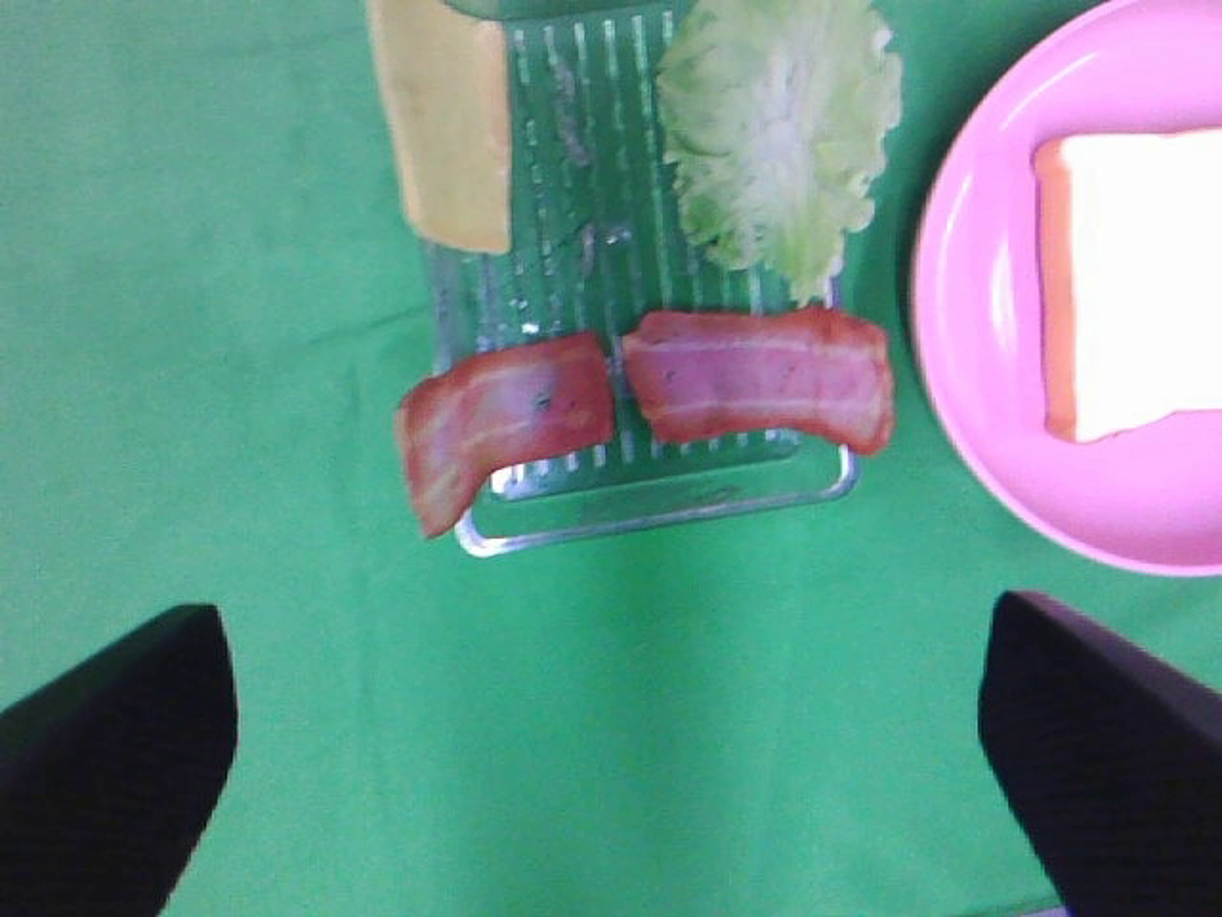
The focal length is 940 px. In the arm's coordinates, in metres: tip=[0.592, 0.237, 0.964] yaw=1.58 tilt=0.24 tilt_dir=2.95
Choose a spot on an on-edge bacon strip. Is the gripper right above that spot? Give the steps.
On-edge bacon strip: pixel (527, 402)
Where the gripper would land: (566, 420)
Gap right in the picture ≈ -0.014 m
Gap up in the picture ≈ 0.006 m
Picture right, in the arm's axes = (cos(yaw), sin(yaw)) = (cos(1.58), sin(1.58)) = (-0.009, 1.000)
Picture up, in the arm's axes = (-sin(yaw), cos(yaw)) = (-1.000, -0.009)
Move = gap right × picture right + gap up × picture up = -0.014 × (-0.009, 1.000) + 0.006 × (-1.000, -0.009) = (-0.006, -0.014) m
New position = tip + move = (0.592, 0.237) + (-0.006, -0.014) = (0.586, 0.223) m
Length of the move = √((-0.006)² + (-0.014)²) = 0.015 m
Lined up (within 0.02 m)? 0.015 < 0.02, so yes
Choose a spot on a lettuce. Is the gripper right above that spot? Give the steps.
Lettuce: pixel (778, 90)
Where the gripper would land: (566, 420)
Gap right in the picture ≈ 0.071 m
Gap up in the picture ≈ 0.115 m
Picture right, in the arm's axes = (cos(yaw), sin(yaw)) = (cos(1.58), sin(1.58)) = (-0.009, 1.000)
Picture up, in the arm's axes = (-sin(yaw), cos(yaw)) = (-1.000, -0.009)
Move = gap right × picture right + gap up × picture up = 0.071 × (-0.009, 1.000) + 0.115 × (-1.000, -0.009) = (-0.116, 0.070) m
New position = tip + move = (0.592, 0.237) + (-0.116, 0.070) = (0.476, 0.307) m
Length of the move = √((-0.116)² + 0.070²) = 0.135 m
Lined up (within 0.02 m)? 0.135 ≥ 0.02, so no
